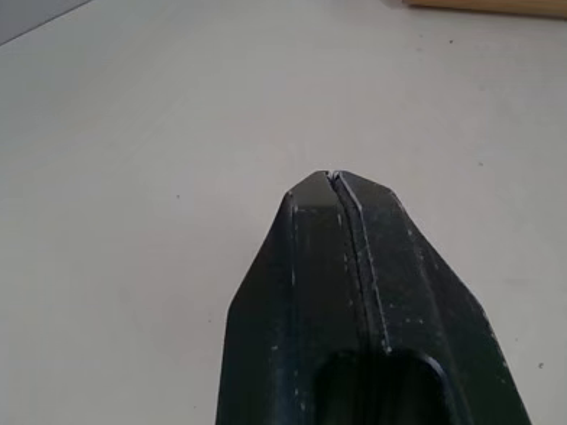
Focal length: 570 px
The camera is separated from point [39, 232] by 14 cm.
The camera is separated from point [23, 67] by 17 cm.
The camera is separated from point [55, 71] by 17 cm.
The camera is separated from point [123, 305] by 13 cm.
The camera is separated from point [133, 191] by 15 cm.
The camera is separated from point [504, 302] by 14 cm.
